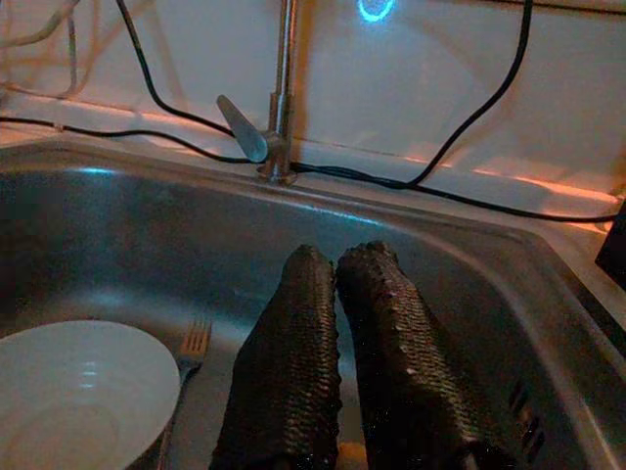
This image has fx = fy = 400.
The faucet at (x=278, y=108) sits 393 mm from the camera.
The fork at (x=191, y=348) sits 418 mm from the camera.
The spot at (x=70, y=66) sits 490 mm from the camera.
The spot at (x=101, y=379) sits 316 mm from the camera.
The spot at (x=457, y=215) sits 392 mm from the camera.
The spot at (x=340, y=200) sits 387 mm from the camera.
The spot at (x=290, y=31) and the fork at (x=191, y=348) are 333 mm apart.
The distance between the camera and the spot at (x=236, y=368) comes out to 67 mm.
